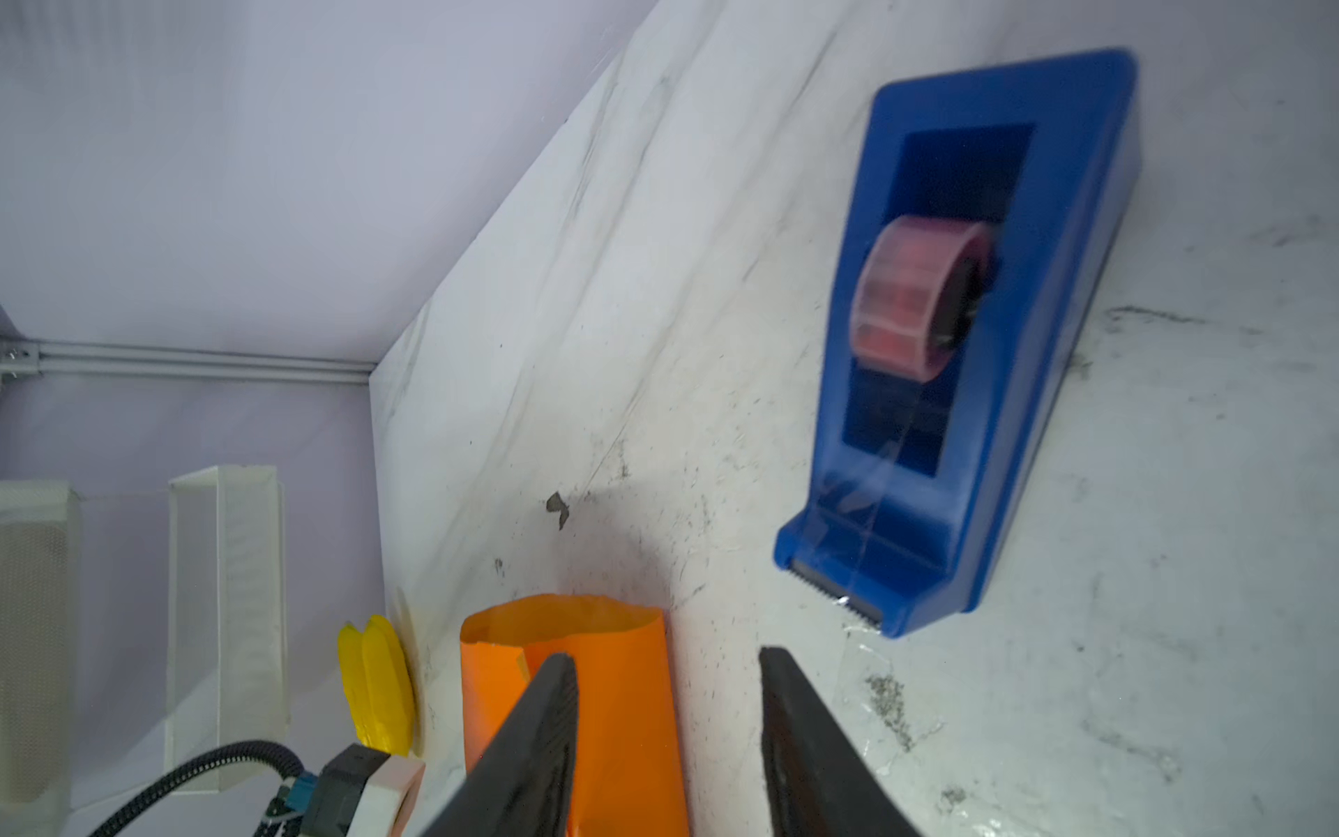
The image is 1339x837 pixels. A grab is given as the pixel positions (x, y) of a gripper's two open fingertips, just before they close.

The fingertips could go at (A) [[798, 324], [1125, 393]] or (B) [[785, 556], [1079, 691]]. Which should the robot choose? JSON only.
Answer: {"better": "A", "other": "off_balance"}

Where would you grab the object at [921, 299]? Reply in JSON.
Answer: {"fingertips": [[811, 345], [1075, 412]]}

